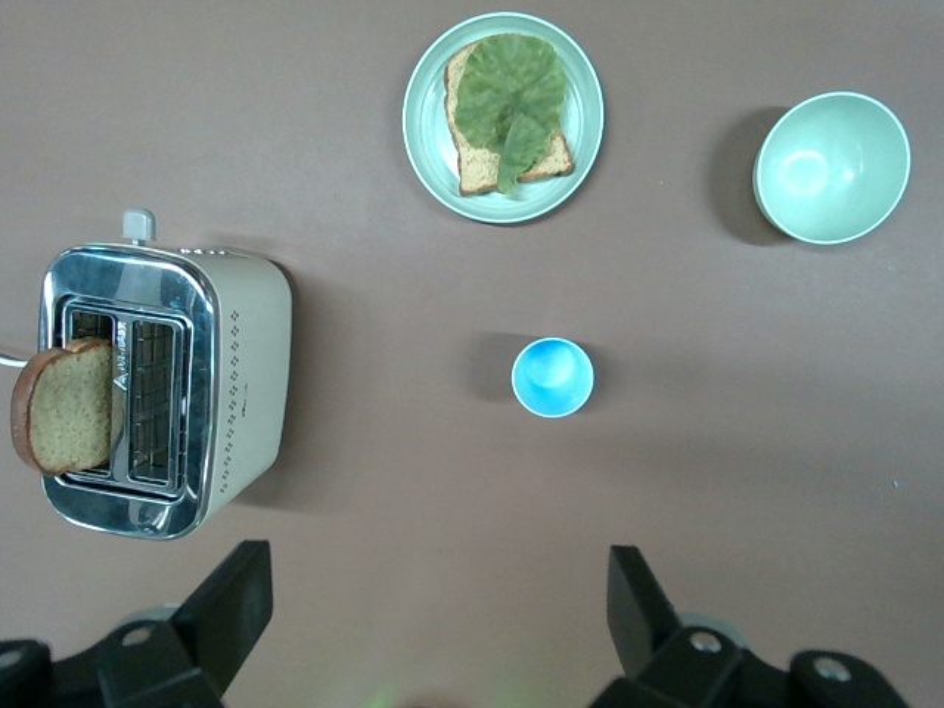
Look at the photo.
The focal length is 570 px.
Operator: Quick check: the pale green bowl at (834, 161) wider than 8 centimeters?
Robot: Yes.
